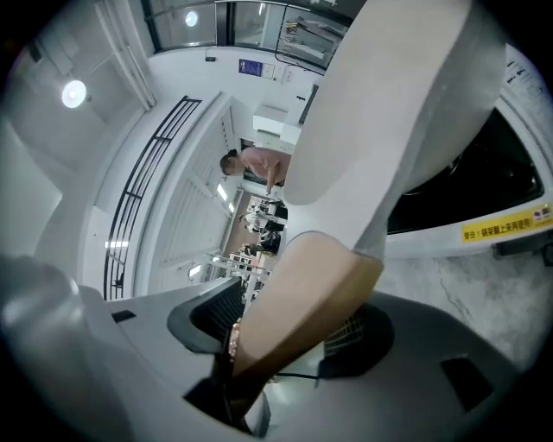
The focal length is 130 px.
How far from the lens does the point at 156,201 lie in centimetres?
155.0

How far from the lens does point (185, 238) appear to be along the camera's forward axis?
261.8 centimetres

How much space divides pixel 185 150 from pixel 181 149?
0.069 m

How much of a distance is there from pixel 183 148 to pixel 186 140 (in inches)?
6.11

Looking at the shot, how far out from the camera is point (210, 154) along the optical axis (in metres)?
2.619

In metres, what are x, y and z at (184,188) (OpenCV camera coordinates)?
(-1.683, -0.551, 2.088)

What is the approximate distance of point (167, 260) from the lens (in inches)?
79.53

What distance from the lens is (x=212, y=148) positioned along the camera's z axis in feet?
8.462

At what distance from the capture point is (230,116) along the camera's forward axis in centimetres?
239.9

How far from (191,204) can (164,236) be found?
39.76 inches

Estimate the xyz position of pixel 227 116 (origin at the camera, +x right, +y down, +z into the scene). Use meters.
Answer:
(-1.071, -2.273, 2.363)

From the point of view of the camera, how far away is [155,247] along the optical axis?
1521 mm

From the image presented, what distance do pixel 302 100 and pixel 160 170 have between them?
2.622 meters

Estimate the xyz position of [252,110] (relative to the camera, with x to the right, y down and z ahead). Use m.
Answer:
(-0.483, -2.233, 2.237)

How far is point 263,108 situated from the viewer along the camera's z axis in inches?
81.25

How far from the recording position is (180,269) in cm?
255.9

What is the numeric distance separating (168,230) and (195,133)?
5.666ft

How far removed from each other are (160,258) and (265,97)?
132.68 inches
